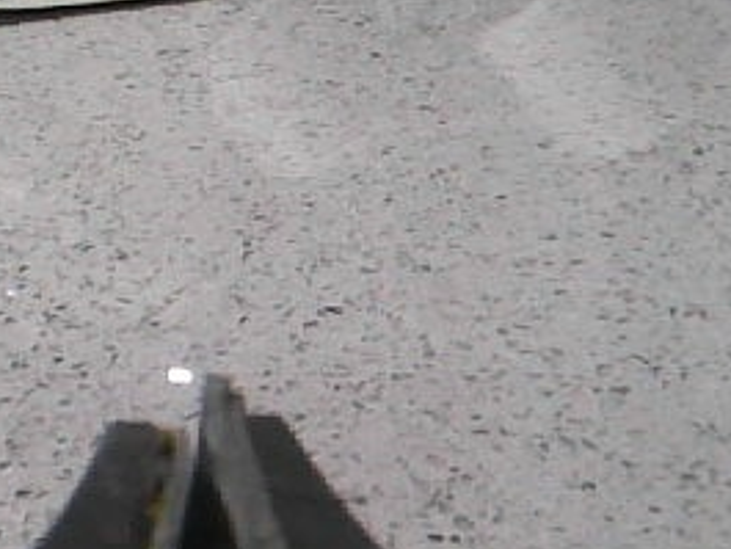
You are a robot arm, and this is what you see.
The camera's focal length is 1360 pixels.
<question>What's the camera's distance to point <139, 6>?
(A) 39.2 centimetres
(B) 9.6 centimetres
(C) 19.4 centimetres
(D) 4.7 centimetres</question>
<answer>(A) 39.2 centimetres</answer>
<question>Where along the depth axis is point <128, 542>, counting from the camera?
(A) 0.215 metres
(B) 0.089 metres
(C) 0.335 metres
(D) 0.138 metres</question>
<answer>(B) 0.089 metres</answer>
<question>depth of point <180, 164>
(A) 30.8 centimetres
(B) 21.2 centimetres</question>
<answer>(A) 30.8 centimetres</answer>
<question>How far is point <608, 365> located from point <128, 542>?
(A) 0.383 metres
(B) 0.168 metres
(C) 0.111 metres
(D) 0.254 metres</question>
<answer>(B) 0.168 metres</answer>
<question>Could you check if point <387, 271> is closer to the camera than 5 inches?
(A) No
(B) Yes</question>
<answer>(A) No</answer>
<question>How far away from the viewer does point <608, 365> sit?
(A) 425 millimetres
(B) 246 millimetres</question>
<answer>(B) 246 millimetres</answer>
